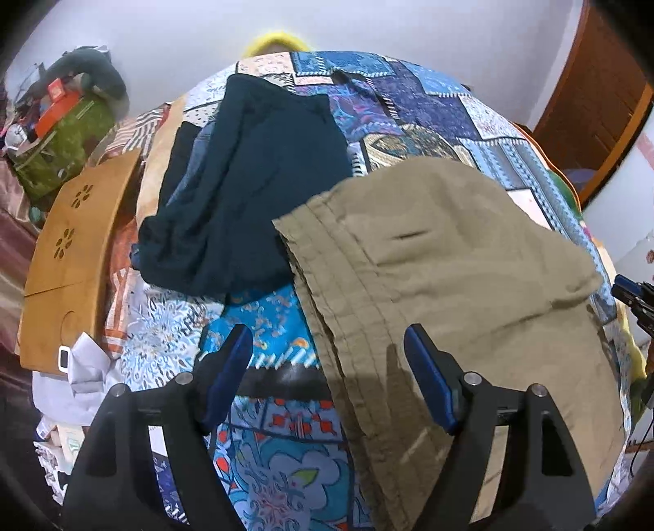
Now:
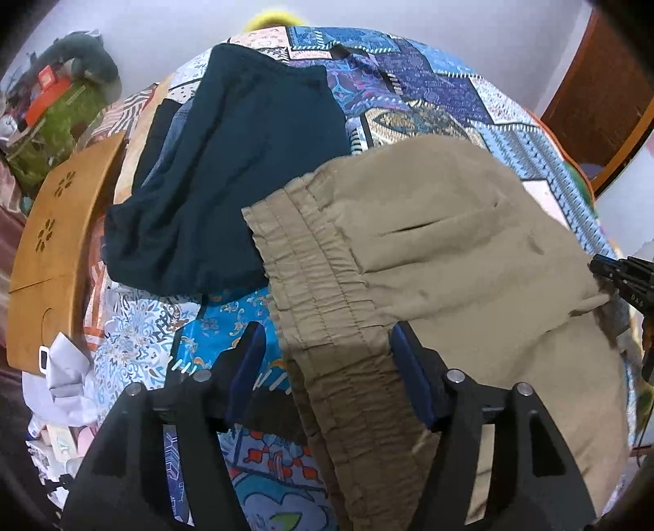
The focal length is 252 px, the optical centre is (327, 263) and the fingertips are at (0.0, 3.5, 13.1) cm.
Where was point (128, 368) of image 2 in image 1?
[157, 360]
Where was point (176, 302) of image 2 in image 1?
[202, 303]
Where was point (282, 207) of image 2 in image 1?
[306, 219]
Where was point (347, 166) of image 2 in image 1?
[356, 185]
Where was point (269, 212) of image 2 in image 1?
[296, 222]
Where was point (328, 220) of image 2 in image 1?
[344, 229]
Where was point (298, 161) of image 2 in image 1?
[309, 180]
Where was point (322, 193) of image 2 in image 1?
[338, 208]
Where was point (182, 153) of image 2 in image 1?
[209, 173]
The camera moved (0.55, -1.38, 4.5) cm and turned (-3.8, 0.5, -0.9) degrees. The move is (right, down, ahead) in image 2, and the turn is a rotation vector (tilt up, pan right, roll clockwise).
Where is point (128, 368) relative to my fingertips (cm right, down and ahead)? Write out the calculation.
Same point in image 1: (157, 360)
Lens distortion: too large to triangulate
Depth by eye ≈ 16.5 cm
Right of the camera ≈ -18.9 cm
Down from the camera ≈ 10.0 cm
Offset = (right, down, depth) − fingertips = (-18.9, 10.0, 16.5) − (0.0, 3.5, 13.1) = (-18.9, 6.5, 3.4) cm
Between the fingers? no
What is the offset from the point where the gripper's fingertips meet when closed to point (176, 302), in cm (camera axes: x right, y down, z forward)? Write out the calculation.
Same point in image 1: (202, 303)
Lens distortion: too large to triangulate
Depth by eye ≈ 22.1 cm
Right of the camera ≈ -15.4 cm
Down from the camera ≈ 4.1 cm
Offset = (right, down, depth) − fingertips = (-15.4, 4.1, 22.1) − (0.0, 3.5, 13.1) = (-15.4, 0.6, 9.0) cm
Between the fingers? no
